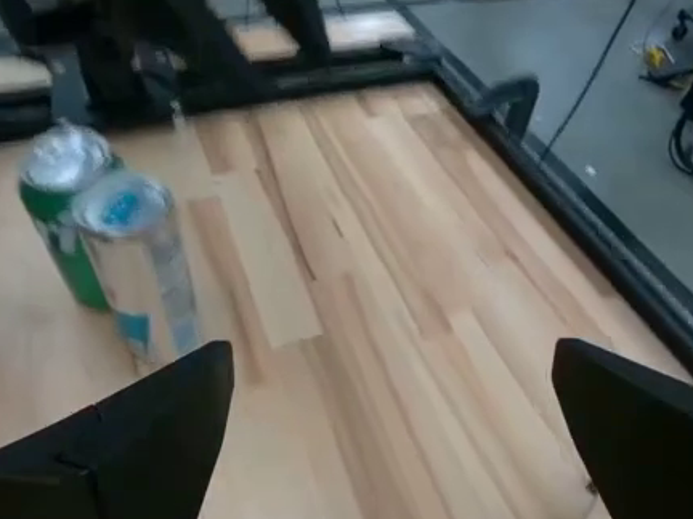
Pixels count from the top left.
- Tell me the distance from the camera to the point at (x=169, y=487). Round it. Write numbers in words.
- Three inches
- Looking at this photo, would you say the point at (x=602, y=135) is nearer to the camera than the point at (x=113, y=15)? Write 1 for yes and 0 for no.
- 0
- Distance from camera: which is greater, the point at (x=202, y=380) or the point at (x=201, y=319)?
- The point at (x=201, y=319)
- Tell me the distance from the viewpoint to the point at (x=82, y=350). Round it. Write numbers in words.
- Fifteen inches
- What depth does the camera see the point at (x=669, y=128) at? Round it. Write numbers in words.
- Eighty-five inches
